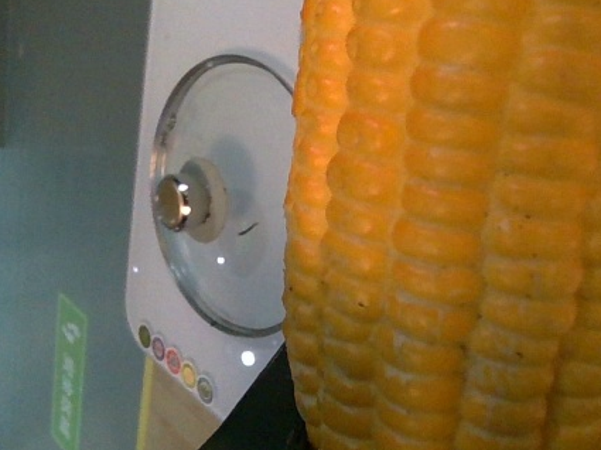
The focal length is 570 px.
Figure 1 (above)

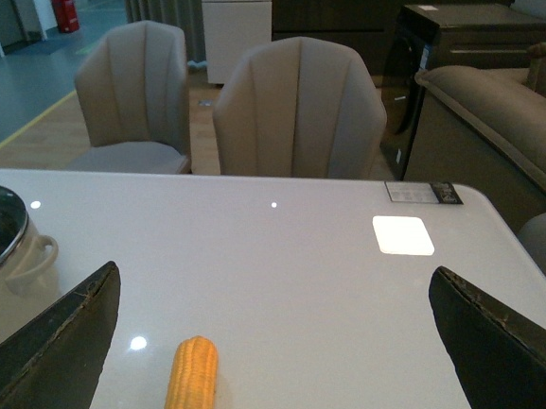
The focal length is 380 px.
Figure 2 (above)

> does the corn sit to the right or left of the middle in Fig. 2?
left
